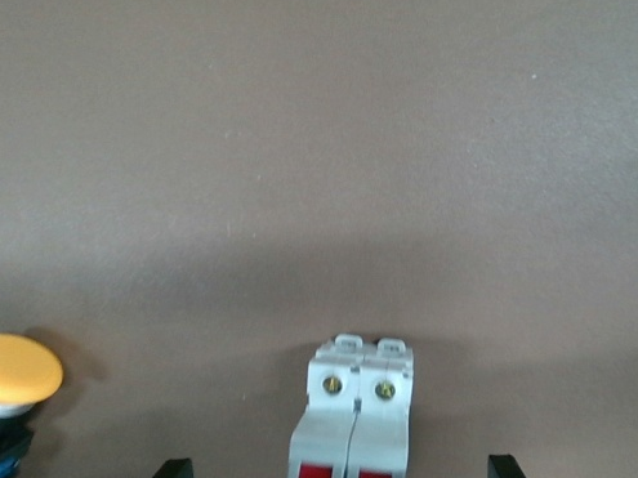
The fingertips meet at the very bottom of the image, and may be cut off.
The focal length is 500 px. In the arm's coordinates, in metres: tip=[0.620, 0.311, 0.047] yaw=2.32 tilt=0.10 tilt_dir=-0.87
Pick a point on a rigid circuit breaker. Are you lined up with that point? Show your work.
Rigid circuit breaker: pixel (348, 468)
Where the gripper would land: (341, 465)
Gap right in the image ≈ 0.005 m
Gap up in the image ≈ 0.007 m
Image right, in the arm's axes = (cos(yaw), sin(yaw)) = (cos(2.32), sin(2.32)) = (-0.681, 0.732)
Image up, in the arm's axes = (-sin(yaw), cos(yaw)) = (-0.732, -0.681)
Move = gap right × image right + gap up × image up = 0.005 × (-0.681, 0.732) + 0.007 × (-0.732, -0.681) = (-0.009, -0.001) m
Goal = tip + move = (0.620, 0.311) + (-0.009, -0.001) = (0.611, 0.310) m
Distance to move = √((-0.009)² + (-0.001)²) = 0.009 m
Lined up (within 0.02 m)? 0.009 < 0.02, so yes
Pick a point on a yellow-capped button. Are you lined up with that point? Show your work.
Yellow-capped button: pixel (0, 385)
Where the gripper would land: (341, 465)
Gap right in the image ≈ -0.135 m
Gap up in the image ≈ 0.019 m
Image right, in the arm's axes = (cos(yaw), sin(yaw)) = (cos(2.32), sin(2.32)) = (-0.681, 0.732)
Image up, in the arm's axes = (-sin(yaw), cos(yaw)) = (-0.732, -0.681)
Move = gap right × image right + gap up × image up = -0.135 × (-0.681, 0.732) + 0.019 × (-0.732, -0.681) = (0.078, -0.112) m
Goal = tip + move = (0.620, 0.311) + (0.078, -0.112) = (0.698, 0.199) m
Distance to move = √(0.078² + (-0.112)²) = 0.136 m
Lined up (within 0.02 m)? 0.136 ≥ 0.02, so no
